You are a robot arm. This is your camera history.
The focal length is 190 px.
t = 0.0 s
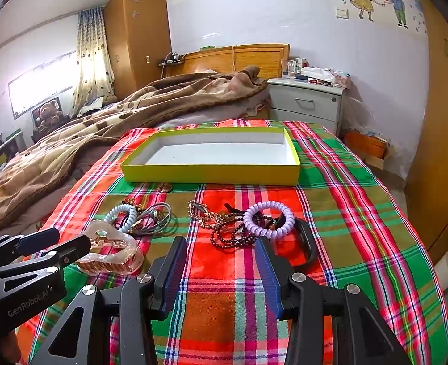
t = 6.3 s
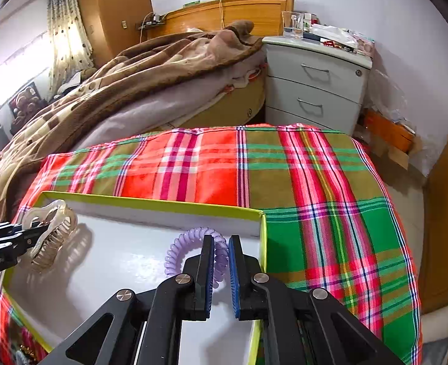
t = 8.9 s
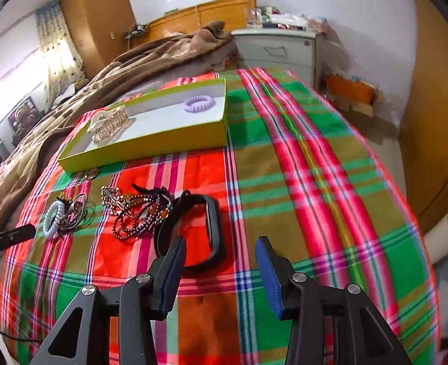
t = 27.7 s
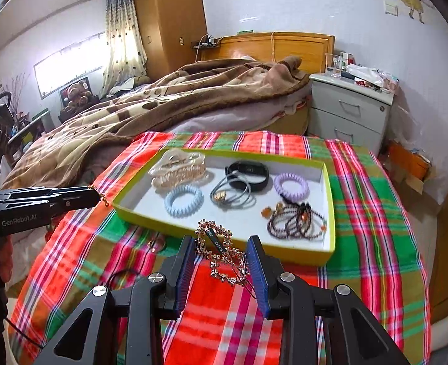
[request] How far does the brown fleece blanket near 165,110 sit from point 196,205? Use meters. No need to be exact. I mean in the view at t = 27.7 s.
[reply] roughly 0.47 meters
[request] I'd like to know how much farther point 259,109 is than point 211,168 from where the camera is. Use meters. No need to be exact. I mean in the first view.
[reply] roughly 0.74 meters
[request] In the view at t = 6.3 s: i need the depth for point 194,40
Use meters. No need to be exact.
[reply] roughly 0.77 meters
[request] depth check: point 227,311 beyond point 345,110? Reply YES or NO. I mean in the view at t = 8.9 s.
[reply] NO
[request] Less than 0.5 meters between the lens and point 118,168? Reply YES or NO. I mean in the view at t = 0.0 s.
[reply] YES
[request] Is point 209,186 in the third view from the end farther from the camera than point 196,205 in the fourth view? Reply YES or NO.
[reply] NO
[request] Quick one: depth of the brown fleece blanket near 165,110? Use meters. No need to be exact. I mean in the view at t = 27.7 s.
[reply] roughly 0.59 meters
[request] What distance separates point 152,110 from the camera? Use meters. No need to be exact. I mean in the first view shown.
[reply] roughly 0.67 meters
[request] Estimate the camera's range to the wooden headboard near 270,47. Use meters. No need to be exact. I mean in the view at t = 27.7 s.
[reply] roughly 1.17 meters
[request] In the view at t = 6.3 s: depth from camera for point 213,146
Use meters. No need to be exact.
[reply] roughly 0.21 meters
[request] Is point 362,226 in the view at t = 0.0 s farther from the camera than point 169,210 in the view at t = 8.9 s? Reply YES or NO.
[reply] YES
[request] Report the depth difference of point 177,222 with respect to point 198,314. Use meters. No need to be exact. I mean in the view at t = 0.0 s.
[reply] roughly 0.09 meters
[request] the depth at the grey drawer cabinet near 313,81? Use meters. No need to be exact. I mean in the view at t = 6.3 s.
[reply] roughly 0.56 meters
